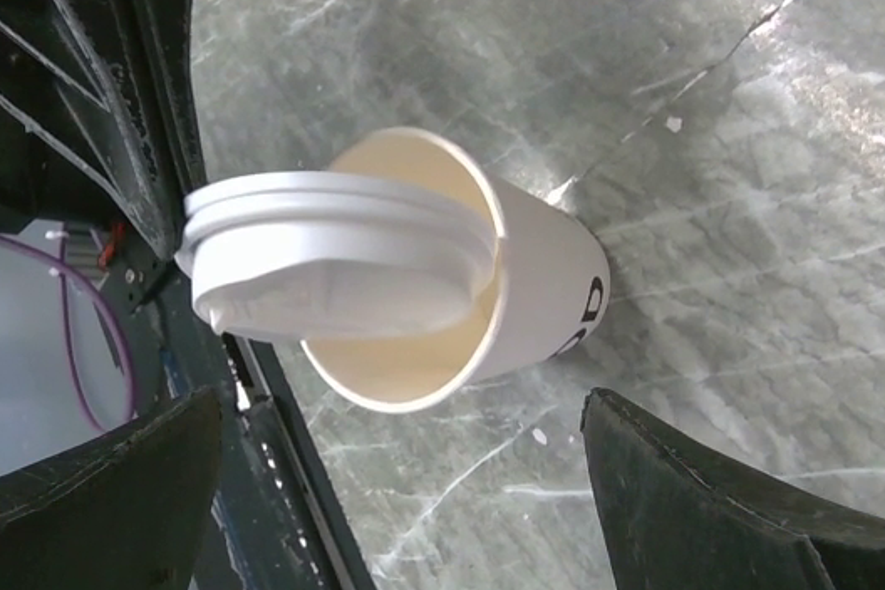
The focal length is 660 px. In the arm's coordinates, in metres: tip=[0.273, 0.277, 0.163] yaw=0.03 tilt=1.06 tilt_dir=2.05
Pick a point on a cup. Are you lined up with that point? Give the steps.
Cup: at (542, 302)
Spot straight below the gripper: (643, 373)
Offset right in the image: about -0.003 m
Offset up in the image: about 0.026 m
Image right, in the arm's axes = (cos(yaw), sin(yaw)) = (cos(0.03), sin(0.03)) = (1.000, 0.030)
Image up, in the arm's axes = (-sin(yaw), cos(yaw)) = (-0.030, 1.000)
Move = offset right * image right + offset up * image up = -0.003 * (1.000, 0.030) + 0.026 * (-0.030, 1.000) = (-0.004, 0.026) m
New position = tip + move = (0.273, 0.277) + (-0.004, 0.026) = (0.269, 0.303) m
Length of the move = sqrt((-0.004)^2 + 0.026^2) = 0.026 m
Lined up (within 0.02 m)? 0.026 >= 0.02, so no
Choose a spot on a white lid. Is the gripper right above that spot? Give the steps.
White lid: at (292, 255)
Spot straight below the gripper: (643, 373)
Offset right in the image: about -0.020 m
Offset up in the image: about 0.034 m
Image right, in the arm's axes = (cos(yaw), sin(yaw)) = (cos(0.03), sin(0.03)) = (1.000, 0.030)
Image up, in the arm's axes = (-sin(yaw), cos(yaw)) = (-0.030, 1.000)
Move = offset right * image right + offset up * image up = -0.020 * (1.000, 0.030) + 0.034 * (-0.030, 1.000) = (-0.021, 0.033) m
New position = tip + move = (0.273, 0.277) + (-0.021, 0.033) = (0.252, 0.310) m
Length of the move = sqrt((-0.021)^2 + 0.033^2) = 0.039 m
Lined up (within 0.02 m)? 0.039 >= 0.02, so no
